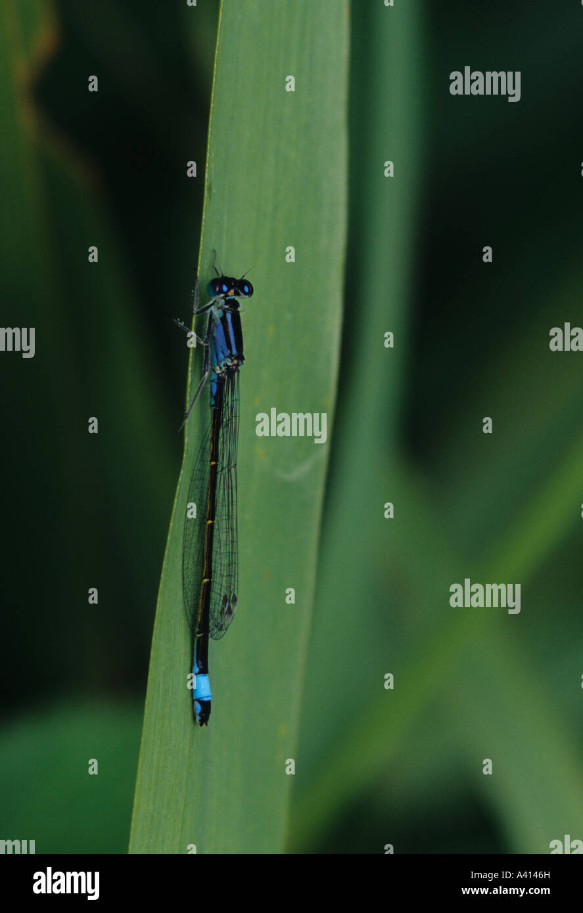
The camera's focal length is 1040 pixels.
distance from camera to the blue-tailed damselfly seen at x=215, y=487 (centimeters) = 7.3
